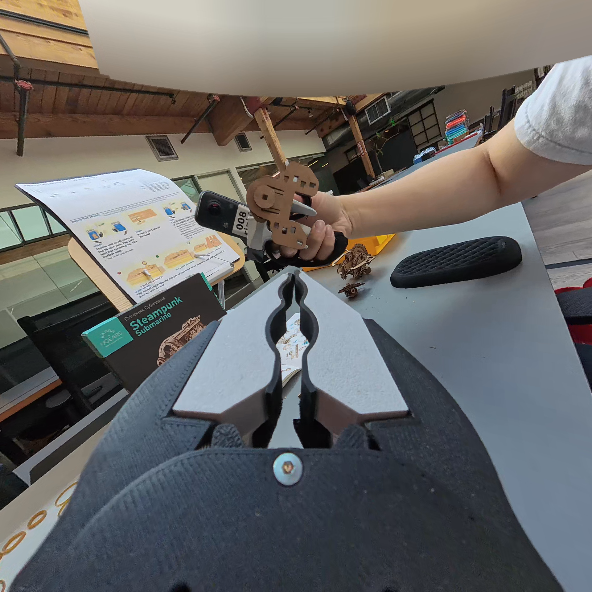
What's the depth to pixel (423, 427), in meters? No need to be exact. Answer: about 0.06 meters
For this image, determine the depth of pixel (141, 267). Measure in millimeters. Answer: about 549 millimeters
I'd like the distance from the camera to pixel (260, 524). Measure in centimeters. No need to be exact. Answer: about 4 centimeters
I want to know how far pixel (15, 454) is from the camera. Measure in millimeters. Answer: about 1375 millimeters
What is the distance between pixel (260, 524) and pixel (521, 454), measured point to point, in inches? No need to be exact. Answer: about 8 inches
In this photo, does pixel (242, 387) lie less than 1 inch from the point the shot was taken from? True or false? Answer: false
